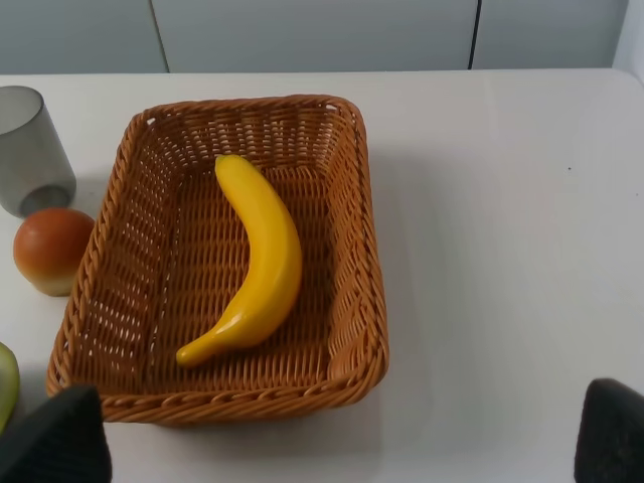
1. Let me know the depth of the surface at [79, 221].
~47.1 centimetres
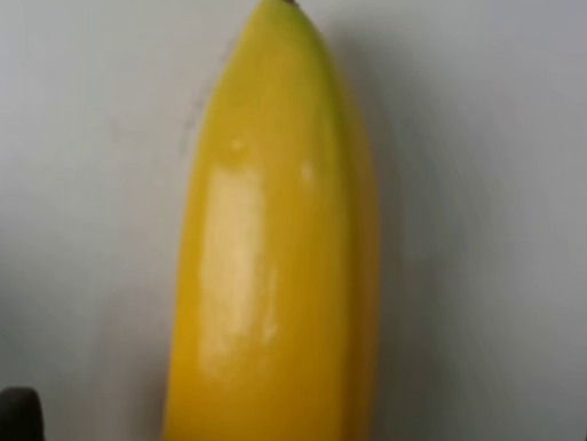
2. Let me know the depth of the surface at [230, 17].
~13.7 centimetres
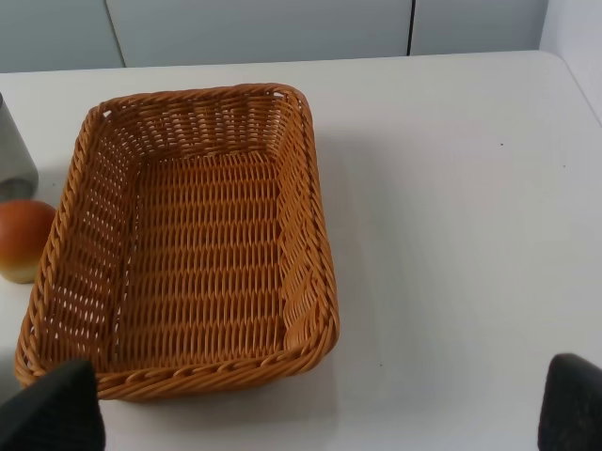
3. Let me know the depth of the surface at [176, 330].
~42.1 centimetres
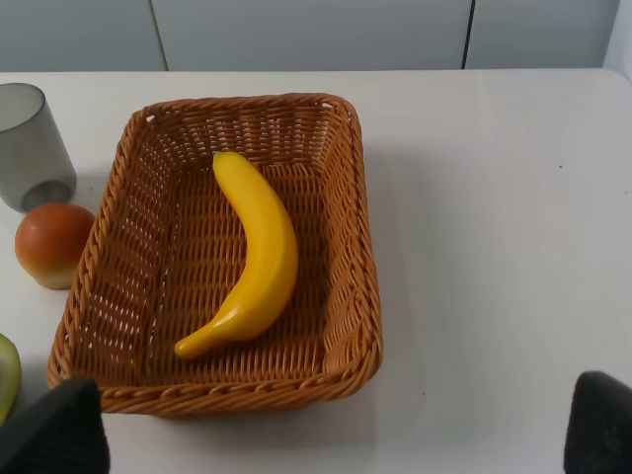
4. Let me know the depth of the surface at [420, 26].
~74.9 centimetres
